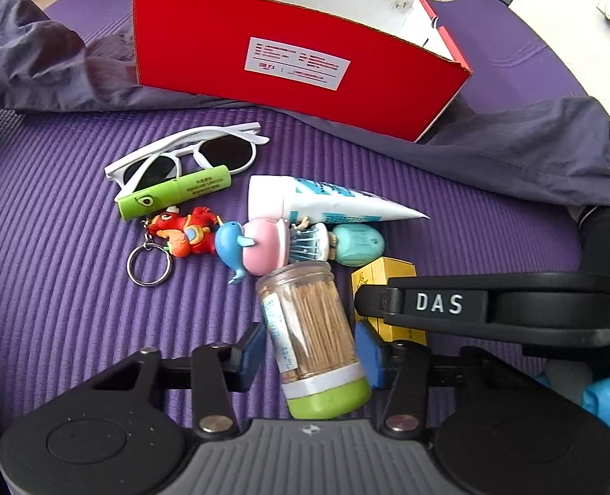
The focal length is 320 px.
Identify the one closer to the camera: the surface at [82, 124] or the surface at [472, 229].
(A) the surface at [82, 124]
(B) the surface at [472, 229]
(A) the surface at [82, 124]
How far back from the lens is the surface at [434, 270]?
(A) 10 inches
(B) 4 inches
(A) 10 inches
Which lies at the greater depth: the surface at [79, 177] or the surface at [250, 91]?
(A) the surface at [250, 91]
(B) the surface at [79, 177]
(A) the surface at [250, 91]
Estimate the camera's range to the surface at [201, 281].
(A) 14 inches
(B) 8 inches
(B) 8 inches
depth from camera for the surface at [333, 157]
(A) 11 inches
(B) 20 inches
(A) 11 inches
